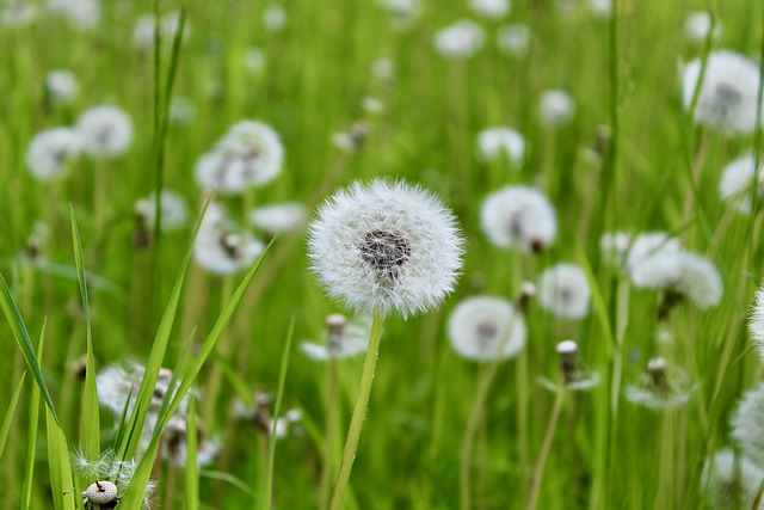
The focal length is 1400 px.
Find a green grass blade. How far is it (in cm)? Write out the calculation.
Position in the image: (158, 355)
Opposite edges: (124, 458), (210, 195)
Size in pixels = sqrt((210 - 124)^2 + (458 - 195)^2) = 277 px
Physical size: about 7.5 cm
Distance = focal length * physical size / size in pixels = 1400 * 7.5 / 277 = 37.9 cm
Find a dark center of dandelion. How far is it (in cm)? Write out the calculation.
Position in the image: (384, 252)
Opposite edges: (371, 231), (396, 277)
Size in pixels = sqrt((396 - 371)^2 + (277 - 231)^2) = 52 px
Physical size: about 1.5 cm
Distance = focal length * physical size / size in pixels = 1400 * 1.5 / 52 = 40.4 cm
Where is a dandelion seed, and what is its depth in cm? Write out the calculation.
Position in the image: (386, 247)
Opposite edges: (309, 232), (461, 263)
Size in pixels = sqrt((461 - 309)^2 + (263 - 232)^2) = 155 px
Physical size: about 4.5 cm
Distance = focal length * physical size / size in pixels = 1400 * 4.5 / 155 = 40.6 cm
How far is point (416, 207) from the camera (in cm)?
42.2
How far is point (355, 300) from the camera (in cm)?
39.9
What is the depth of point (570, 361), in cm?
50.5
